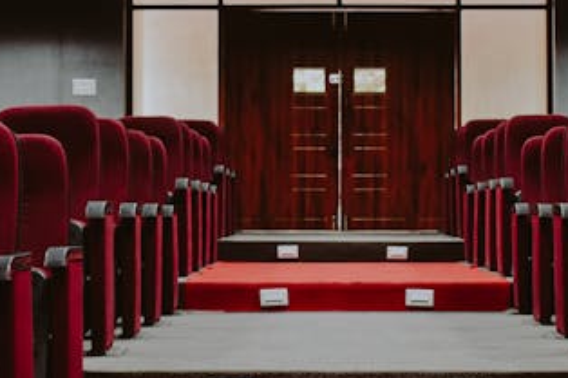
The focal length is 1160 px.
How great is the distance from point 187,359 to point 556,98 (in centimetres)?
707

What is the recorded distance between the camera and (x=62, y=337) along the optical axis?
3.15 m

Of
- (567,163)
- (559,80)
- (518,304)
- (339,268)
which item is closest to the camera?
(567,163)

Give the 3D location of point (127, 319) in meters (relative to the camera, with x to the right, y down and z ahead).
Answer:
(-0.56, 0.47, 4.20)

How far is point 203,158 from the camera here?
7.03m

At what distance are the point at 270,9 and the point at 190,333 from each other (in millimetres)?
6423

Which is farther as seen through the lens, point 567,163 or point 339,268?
point 339,268

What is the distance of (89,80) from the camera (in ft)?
33.5

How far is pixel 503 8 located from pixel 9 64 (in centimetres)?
443

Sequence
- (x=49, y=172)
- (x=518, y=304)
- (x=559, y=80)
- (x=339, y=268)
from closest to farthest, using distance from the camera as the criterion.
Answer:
1. (x=49, y=172)
2. (x=518, y=304)
3. (x=339, y=268)
4. (x=559, y=80)

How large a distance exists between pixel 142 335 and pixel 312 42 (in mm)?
6507

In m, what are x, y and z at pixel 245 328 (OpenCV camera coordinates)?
(-0.15, 0.55, 4.55)

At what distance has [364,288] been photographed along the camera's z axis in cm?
530

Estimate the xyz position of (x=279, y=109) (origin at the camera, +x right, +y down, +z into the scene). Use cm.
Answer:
(-4, -72, 1050)

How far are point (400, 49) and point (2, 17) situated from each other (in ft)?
11.7

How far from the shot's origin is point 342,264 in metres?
6.88

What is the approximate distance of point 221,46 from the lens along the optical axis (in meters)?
10.4

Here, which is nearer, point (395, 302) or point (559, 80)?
point (395, 302)

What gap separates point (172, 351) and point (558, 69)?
6962 mm

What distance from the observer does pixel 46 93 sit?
33.7 feet

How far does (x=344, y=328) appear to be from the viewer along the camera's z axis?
14.9ft

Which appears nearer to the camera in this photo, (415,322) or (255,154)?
(415,322)

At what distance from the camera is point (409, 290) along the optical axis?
5249mm
